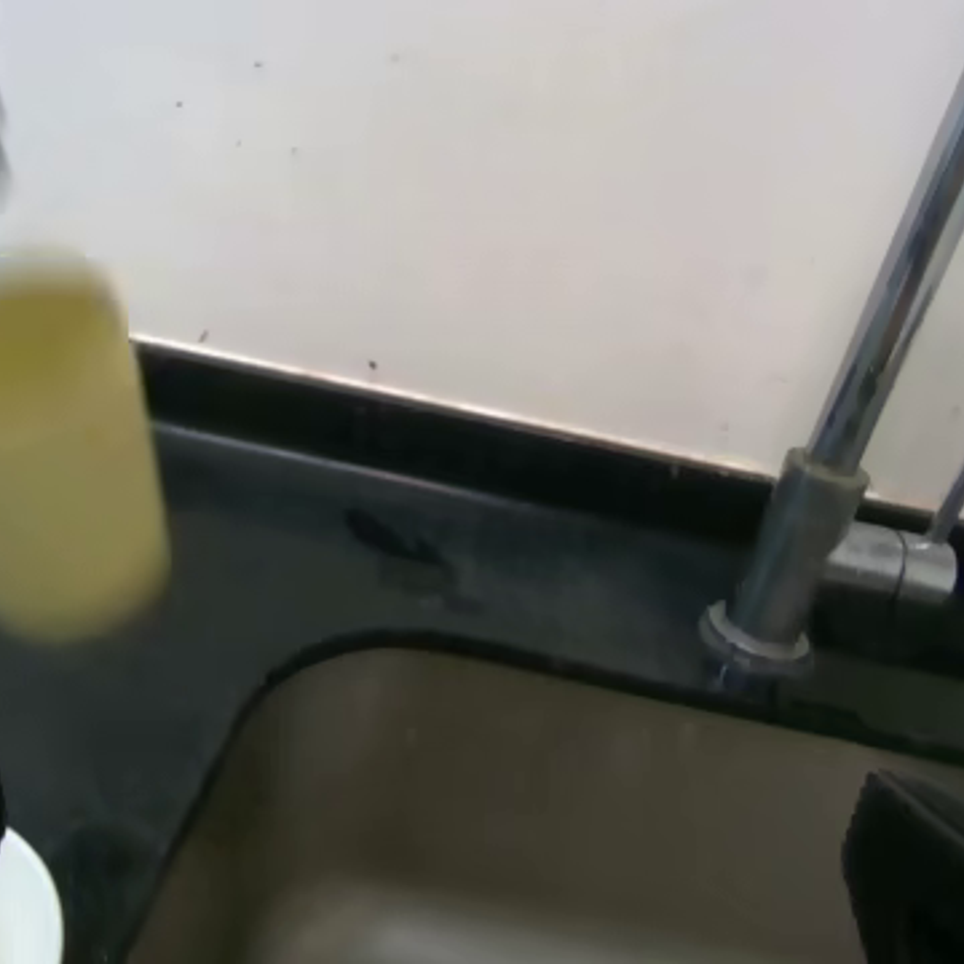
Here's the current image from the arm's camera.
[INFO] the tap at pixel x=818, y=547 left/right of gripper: right
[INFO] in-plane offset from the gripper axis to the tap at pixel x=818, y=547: 166 mm right, then 127 mm down
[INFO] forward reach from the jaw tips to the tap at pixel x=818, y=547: 259 mm
